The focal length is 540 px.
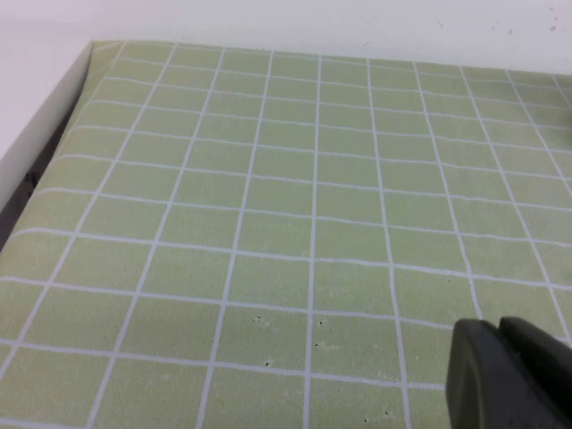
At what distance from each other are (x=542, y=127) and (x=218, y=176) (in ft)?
0.99

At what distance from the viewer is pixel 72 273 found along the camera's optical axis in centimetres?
31.9

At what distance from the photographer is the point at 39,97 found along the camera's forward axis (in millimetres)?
467

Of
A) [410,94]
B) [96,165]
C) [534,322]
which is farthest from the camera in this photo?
[410,94]

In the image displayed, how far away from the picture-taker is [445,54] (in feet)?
1.92

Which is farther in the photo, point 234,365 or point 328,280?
point 328,280

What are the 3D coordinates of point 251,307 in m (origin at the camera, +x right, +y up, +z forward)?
(-0.018, -0.049, 0.309)

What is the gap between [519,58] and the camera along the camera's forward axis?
23.03 inches

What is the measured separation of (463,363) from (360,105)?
42.2 cm

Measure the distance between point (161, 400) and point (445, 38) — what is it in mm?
477

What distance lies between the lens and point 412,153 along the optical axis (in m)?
0.45

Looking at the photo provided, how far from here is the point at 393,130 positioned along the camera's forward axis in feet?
1.54

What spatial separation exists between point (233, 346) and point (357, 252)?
10.8 cm

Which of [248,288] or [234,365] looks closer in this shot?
[234,365]

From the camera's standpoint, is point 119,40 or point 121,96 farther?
point 119,40

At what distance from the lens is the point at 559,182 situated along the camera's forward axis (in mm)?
428

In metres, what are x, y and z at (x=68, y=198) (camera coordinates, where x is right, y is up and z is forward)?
(-0.145, 0.016, 0.369)

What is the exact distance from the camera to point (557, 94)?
0.55 meters

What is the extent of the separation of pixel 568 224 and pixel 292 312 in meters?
0.22

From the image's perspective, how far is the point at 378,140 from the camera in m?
0.46

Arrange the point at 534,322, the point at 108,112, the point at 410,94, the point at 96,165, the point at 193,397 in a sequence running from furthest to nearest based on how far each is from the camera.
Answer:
the point at 410,94, the point at 108,112, the point at 96,165, the point at 534,322, the point at 193,397

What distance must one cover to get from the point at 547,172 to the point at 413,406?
261 millimetres

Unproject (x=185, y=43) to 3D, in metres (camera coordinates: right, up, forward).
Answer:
(-0.102, 0.188, 0.571)
